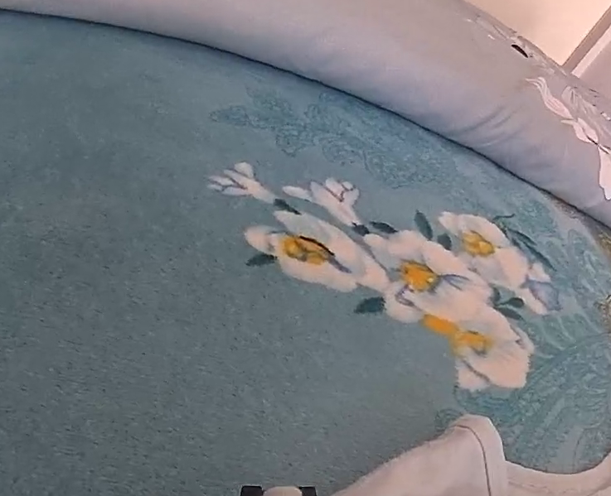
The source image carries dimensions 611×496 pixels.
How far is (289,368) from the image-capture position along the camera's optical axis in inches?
7.30

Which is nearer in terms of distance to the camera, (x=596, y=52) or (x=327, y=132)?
(x=327, y=132)

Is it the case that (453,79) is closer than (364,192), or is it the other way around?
(364,192)

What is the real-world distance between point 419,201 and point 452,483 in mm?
202

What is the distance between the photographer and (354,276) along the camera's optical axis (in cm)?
24.2

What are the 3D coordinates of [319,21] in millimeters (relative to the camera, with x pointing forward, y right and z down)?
(362, 13, -174)

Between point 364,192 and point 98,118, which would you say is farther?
point 364,192

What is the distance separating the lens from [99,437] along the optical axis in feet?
0.435

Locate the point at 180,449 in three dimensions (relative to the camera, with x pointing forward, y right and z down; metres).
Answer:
(0.142, -0.038, 0.060)

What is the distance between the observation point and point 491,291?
29.1 centimetres

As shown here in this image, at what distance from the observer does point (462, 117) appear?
405mm

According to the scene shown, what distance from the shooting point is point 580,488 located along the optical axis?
8.10 inches

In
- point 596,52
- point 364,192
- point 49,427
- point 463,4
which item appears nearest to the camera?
point 49,427

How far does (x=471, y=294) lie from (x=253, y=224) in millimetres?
130

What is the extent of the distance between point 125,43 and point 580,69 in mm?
3601

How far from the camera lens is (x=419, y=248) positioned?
0.937ft

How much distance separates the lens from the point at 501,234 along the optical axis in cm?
34.8

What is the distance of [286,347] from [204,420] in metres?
0.049

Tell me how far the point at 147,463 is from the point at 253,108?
23.7 cm

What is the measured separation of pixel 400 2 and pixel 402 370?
445 millimetres

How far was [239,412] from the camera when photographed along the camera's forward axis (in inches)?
6.35

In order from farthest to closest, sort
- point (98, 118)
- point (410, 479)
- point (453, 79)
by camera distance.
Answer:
point (453, 79) → point (98, 118) → point (410, 479)

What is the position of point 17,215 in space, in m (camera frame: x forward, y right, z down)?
(0.178, -0.111, -0.018)
